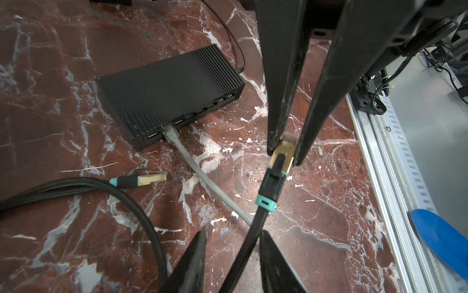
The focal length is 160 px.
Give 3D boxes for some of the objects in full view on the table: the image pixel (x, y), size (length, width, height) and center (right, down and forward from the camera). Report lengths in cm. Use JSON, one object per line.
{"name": "black network switch", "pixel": [178, 91], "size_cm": [13.4, 6.9, 2.8], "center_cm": [-5.9, -5.6, 18.5]}

